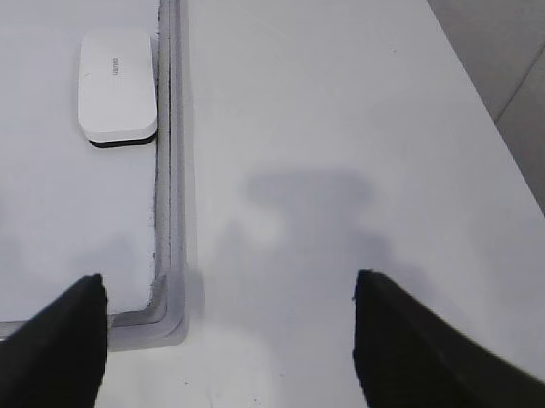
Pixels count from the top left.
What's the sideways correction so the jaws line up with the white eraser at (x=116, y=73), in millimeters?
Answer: I'd say 93 millimeters to the left.
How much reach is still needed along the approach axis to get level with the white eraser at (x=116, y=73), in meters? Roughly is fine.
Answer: 0.33 meters from the fingertips.
